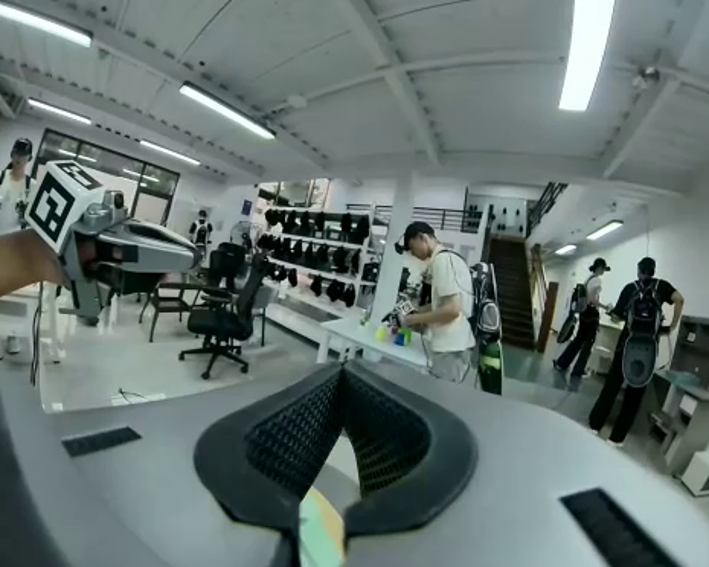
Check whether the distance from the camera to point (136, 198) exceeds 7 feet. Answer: yep
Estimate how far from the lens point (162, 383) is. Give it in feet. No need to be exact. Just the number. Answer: 5
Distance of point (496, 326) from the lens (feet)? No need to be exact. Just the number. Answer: 4
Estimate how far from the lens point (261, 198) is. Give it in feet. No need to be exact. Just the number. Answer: 16
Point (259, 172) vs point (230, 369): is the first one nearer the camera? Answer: nope
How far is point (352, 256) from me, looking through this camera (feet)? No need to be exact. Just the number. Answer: 9
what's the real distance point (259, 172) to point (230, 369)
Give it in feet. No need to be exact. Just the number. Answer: 13
